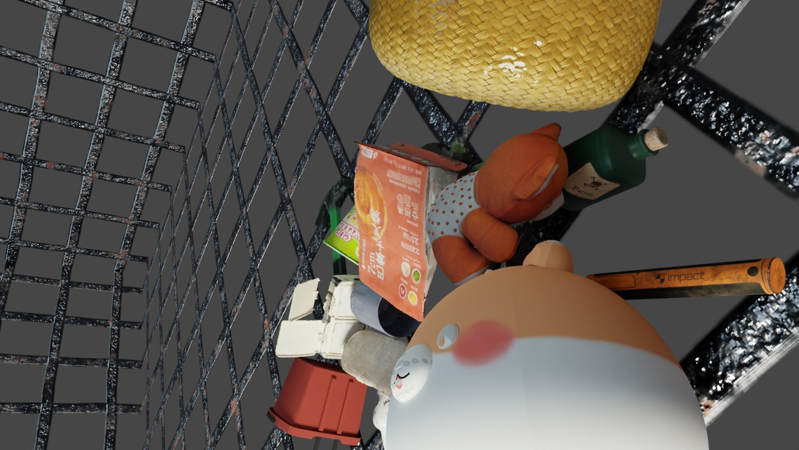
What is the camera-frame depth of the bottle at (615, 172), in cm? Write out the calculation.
Edges: (563, 186), (667, 142)
Actual span parallel to the image plane ≈ 11.9 cm
Span in the image = √((667 - 563)² + (186 - 142)²) = 113 px
Focal length ≈ 570 px
Distance from the camera = focal length · actual span / span in the image = 570 · 11.9 / 113 = 60.0 cm
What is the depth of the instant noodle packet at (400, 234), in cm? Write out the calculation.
Edges: (420, 148), (378, 295)
Actual span parallel to the image plane ≈ 21.2 cm
Span in the image = √((420 - 378)² + (295 - 148)²) = 153 px
Distance from the camera = focal length · actual span / span in the image = 570 · 21.2 / 153 = 79.0 cm
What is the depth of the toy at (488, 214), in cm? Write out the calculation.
Edges: (433, 256), (565, 155)
Actual span parallel to the image plane ≈ 17.7 cm
Span in the image = √((565 - 433)² + (256 - 155)²) = 166 px
Distance from the camera = focal length · actual span / span in the image = 570 · 17.7 / 166 = 60.8 cm
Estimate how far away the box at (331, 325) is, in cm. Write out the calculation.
Edges: (279, 328), (366, 328)
Actual span parallel to the image plane ≈ 14.6 cm
Span in the image = 366 - 279 = 87 px
Distance from the camera = focal length · actual span / span in the image = 570 · 14.6 / 87 = 95.7 cm
